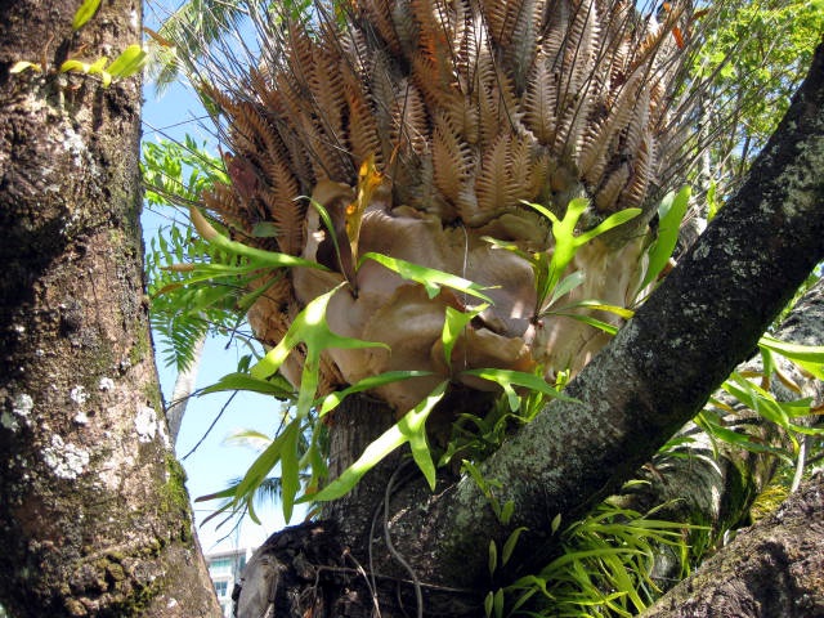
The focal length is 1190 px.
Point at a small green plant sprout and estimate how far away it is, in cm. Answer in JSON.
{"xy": [561, 249], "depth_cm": 203.6}
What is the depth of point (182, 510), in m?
1.70
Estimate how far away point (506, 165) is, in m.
2.07
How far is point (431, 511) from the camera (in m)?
1.96
